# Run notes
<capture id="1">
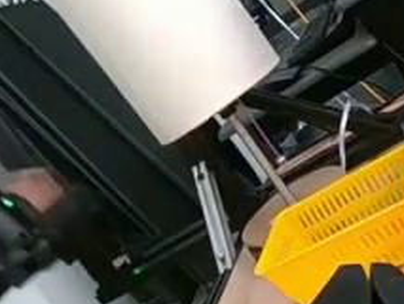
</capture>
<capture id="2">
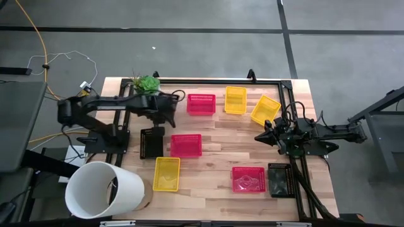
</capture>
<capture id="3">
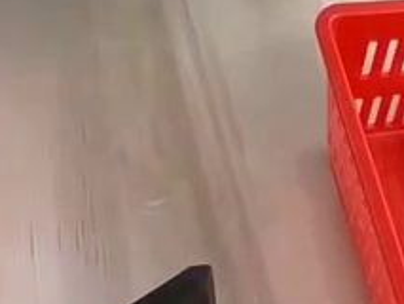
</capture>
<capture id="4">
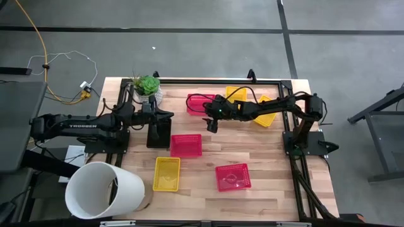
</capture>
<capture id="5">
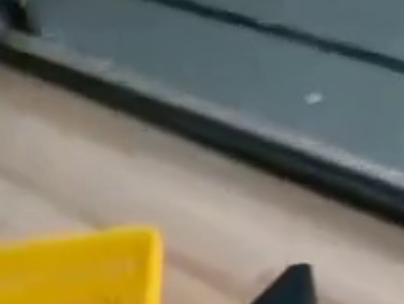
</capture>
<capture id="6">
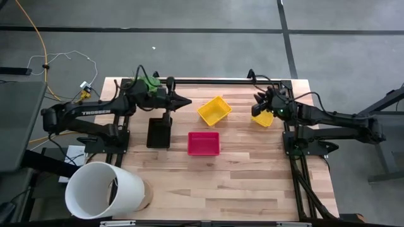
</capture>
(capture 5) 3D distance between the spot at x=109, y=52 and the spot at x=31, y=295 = 2.0 m
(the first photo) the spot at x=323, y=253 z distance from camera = 0.5 m
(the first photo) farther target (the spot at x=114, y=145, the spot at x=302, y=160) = the spot at x=114, y=145
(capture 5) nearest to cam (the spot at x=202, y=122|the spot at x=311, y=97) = the spot at x=202, y=122
